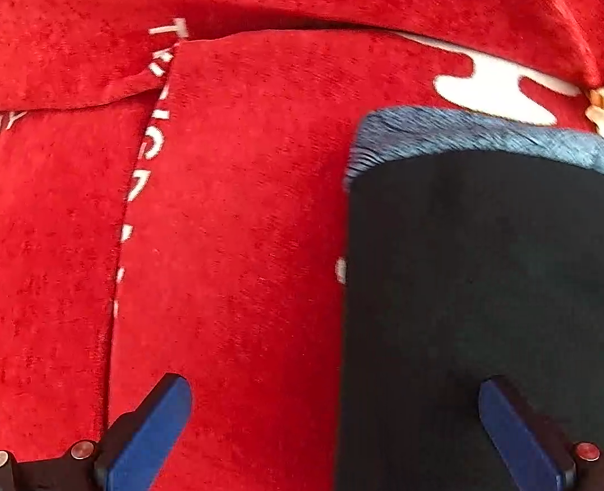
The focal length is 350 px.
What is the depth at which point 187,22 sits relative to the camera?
219mm

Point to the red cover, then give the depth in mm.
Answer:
(246, 229), 199 mm

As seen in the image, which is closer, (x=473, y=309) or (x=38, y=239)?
(x=473, y=309)

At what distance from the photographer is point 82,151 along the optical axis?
23.3cm

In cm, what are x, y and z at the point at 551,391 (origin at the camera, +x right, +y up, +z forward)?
(9.1, -5.2, 9.4)

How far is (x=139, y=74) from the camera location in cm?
23.3

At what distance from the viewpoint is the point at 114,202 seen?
0.23 m

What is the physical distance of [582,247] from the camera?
4.30 inches

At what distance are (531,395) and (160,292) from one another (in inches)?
7.90

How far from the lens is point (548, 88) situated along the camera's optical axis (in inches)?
8.16

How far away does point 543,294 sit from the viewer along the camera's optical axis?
0.353 feet

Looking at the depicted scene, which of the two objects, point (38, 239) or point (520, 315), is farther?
point (38, 239)

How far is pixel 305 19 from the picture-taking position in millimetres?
205

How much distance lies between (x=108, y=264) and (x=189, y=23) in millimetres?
190

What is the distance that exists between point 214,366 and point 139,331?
0.06 metres

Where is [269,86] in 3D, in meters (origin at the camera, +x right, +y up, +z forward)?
(-0.024, 0.110, 0.220)

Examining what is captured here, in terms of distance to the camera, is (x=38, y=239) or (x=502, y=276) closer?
(x=502, y=276)

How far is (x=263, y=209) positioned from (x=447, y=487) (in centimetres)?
16.9
